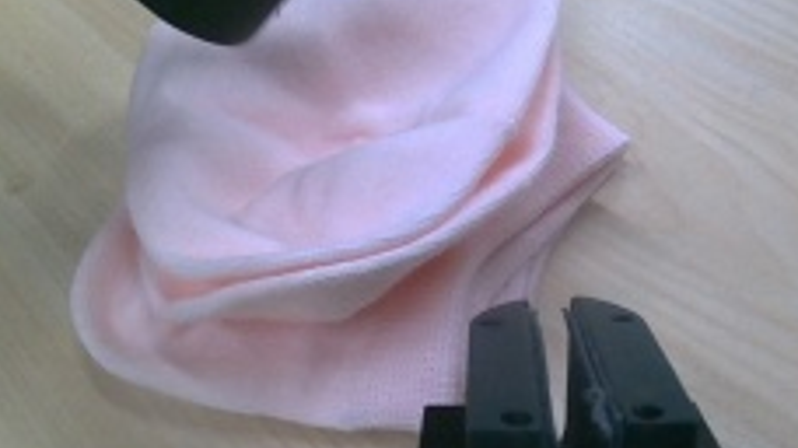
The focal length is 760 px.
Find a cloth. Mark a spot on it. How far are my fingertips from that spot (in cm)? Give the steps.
Where the fingertips would meet: pixel (545, 362), depth ~ 11.2 cm
Cloth: pixel (253, 320), depth ~ 12.6 cm
Ahead = object depth - fingertip depth = 12.6 - 11.2 = 1.4 cm
Right of the fingertips ~ -4.7 cm
Down from the fingertips ~ -0.6 cm
Straight-line distance = sqrt(ahead**2 + right**2 + down**2) = sqrt(1.4**2 + (-4.7)**2 + (-0.6)**2) = 4.9 cm
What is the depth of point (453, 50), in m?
0.14
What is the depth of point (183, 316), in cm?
12.3
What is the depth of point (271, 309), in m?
0.11
